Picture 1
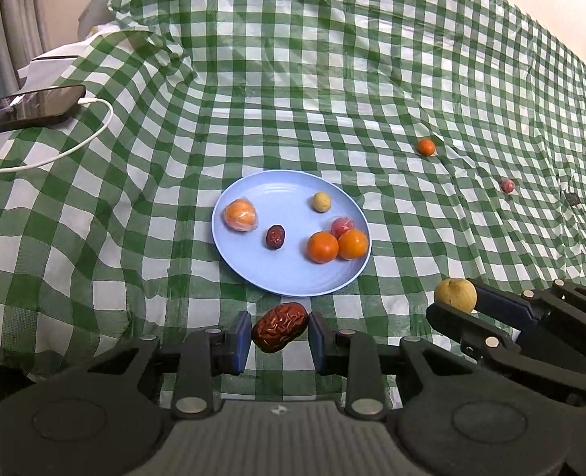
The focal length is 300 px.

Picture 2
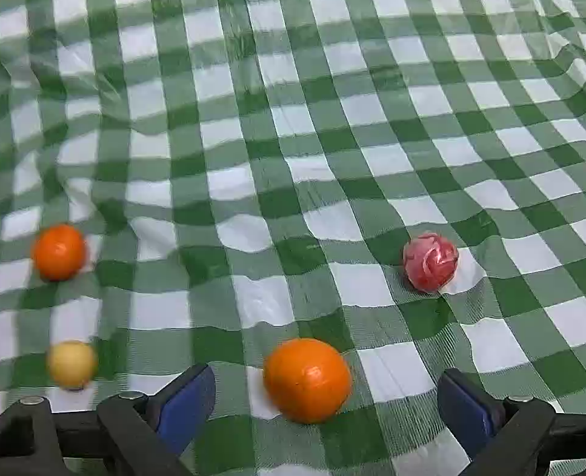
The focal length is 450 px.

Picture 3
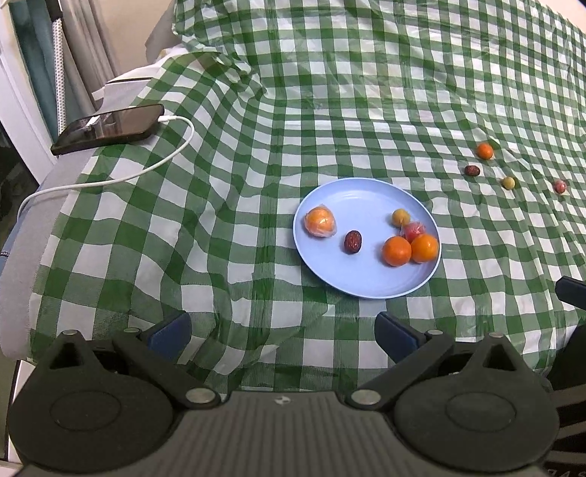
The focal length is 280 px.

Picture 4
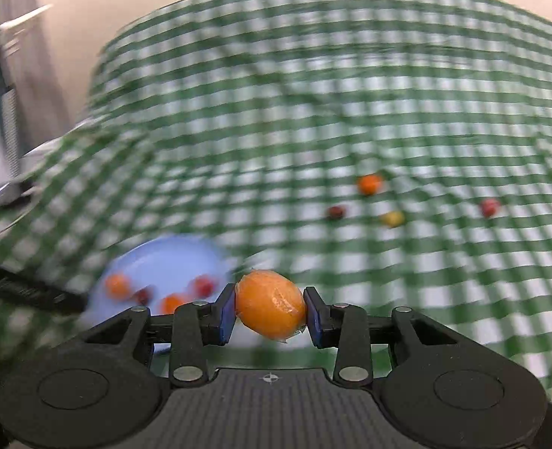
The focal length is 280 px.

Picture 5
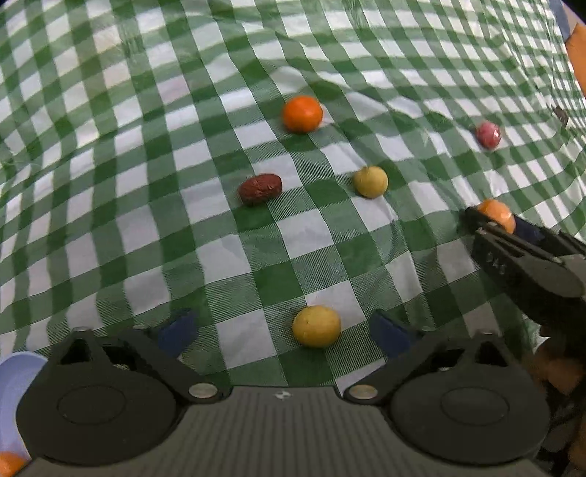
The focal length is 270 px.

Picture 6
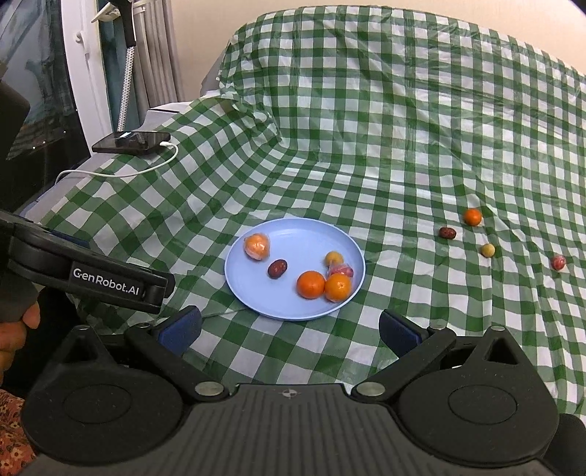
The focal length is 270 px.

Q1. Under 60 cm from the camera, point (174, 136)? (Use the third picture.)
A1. Yes

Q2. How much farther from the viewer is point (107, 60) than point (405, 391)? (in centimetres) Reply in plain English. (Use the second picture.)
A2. It's 17.4 cm farther away.

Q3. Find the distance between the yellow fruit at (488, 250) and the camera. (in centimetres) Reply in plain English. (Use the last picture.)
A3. The depth is 39.1 cm.

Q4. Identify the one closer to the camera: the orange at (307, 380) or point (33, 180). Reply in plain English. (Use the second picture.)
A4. The orange at (307, 380), it seems.

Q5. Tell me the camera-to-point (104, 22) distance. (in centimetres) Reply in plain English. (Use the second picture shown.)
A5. The camera is 35.6 cm from point (104, 22).

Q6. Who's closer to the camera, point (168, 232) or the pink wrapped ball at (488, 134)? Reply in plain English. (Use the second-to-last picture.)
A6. Point (168, 232) is the nearer one.

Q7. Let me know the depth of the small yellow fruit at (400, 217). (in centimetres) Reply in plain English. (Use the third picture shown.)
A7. I'd estimate 36.3 cm.

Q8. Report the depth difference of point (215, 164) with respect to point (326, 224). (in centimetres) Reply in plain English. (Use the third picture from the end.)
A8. By about 19.5 cm.

